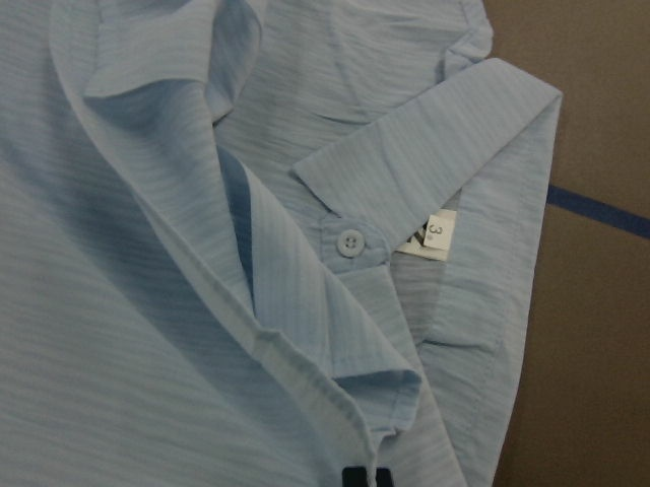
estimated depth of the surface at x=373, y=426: 17 cm
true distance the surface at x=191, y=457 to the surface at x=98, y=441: 4 cm
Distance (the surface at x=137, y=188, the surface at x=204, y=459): 12 cm
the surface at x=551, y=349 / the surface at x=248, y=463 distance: 14 cm
